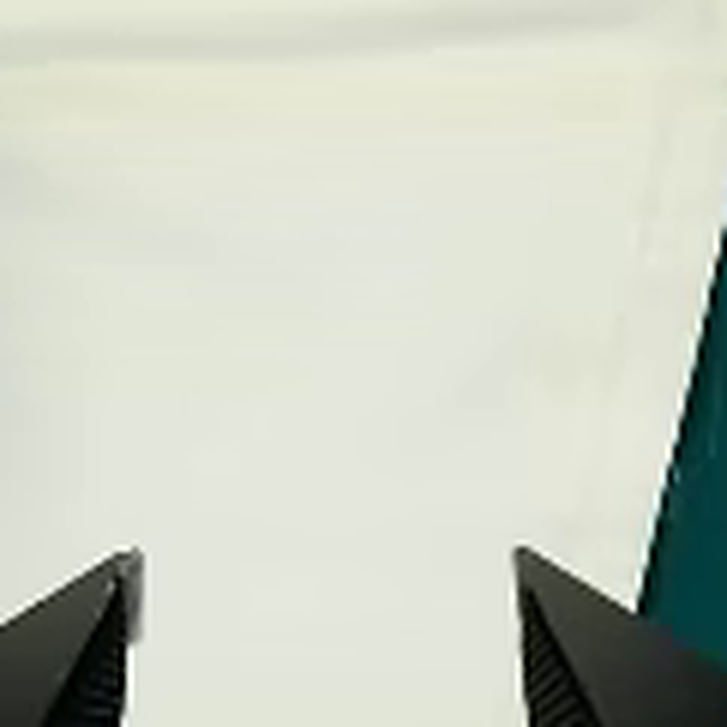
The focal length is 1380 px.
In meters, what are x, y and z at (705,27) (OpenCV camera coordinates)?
(0.085, -0.084, 0.353)

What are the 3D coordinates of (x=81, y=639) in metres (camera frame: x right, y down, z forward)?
(-0.029, 0.028, 0.138)

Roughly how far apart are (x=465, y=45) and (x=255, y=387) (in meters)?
0.105

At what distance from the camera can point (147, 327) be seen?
14.61 inches

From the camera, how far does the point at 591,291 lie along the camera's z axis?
361 millimetres

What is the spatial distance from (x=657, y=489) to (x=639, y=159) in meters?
0.085

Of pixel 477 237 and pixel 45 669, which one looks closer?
pixel 45 669

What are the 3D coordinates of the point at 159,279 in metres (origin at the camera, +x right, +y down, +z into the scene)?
(-0.055, -0.023, 0.370)

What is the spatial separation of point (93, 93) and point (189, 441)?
0.098 m

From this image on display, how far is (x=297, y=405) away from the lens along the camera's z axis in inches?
14.54

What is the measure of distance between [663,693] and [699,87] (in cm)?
25.0

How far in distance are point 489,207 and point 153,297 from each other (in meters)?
0.093

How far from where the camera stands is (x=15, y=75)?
36.9cm

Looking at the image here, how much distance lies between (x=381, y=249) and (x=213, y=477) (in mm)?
77

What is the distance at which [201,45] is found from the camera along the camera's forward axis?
363 mm

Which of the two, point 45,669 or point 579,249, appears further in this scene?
point 579,249

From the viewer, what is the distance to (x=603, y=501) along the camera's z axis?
364 millimetres

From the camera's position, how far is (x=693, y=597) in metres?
0.364

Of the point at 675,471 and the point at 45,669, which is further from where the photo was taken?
the point at 675,471

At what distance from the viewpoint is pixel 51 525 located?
378 mm

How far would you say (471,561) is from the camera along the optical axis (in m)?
0.367
